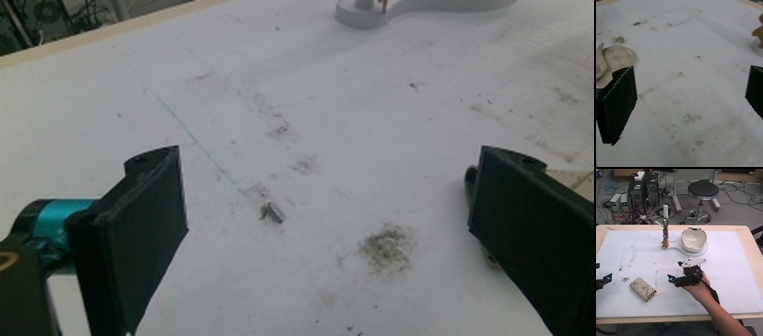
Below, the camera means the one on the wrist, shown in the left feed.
Q: distance camera pixel (119, 91)
A: Approx. 11.7 inches.
Q: Which has more distance from the camera: pixel (548, 116) or pixel (384, 264)?
A: Pixel (548, 116).
Q: How far does the camera sit from pixel (50, 114)?
A: Approx. 10.9 inches.
Q: Could you figure out which of pixel (593, 31) and pixel (344, 290) is farther away?
A: Pixel (593, 31).
